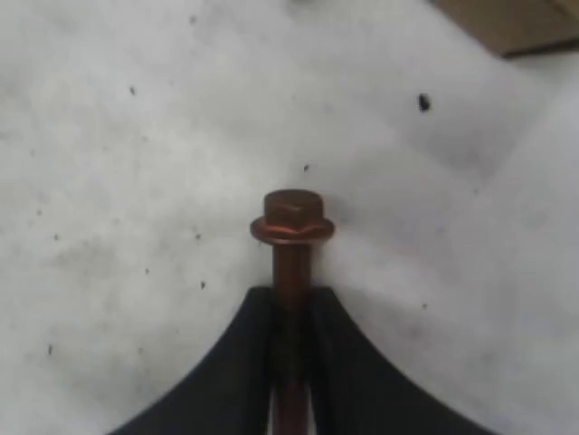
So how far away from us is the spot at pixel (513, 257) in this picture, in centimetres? Roughly 12.6 centimetres
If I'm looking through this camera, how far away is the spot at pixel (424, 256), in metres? Roughly 0.125 metres
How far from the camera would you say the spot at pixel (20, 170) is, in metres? Roughly 0.115 metres
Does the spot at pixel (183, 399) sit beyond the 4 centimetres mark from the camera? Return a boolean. True
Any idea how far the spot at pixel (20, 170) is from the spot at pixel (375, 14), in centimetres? Roughly 9.9 centimetres
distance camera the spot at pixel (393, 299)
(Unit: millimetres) Roughly 126 millimetres
